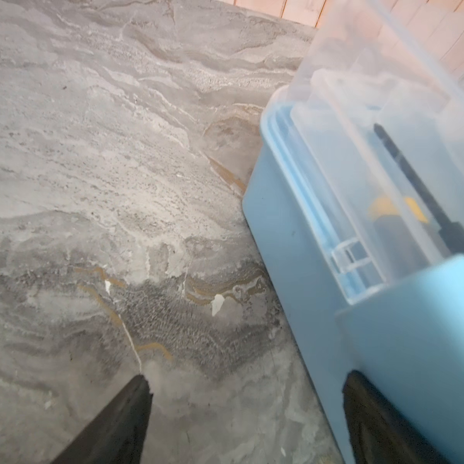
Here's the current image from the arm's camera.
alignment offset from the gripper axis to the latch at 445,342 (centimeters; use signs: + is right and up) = (4.6, 4.2)
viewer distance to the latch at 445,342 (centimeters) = 5.9
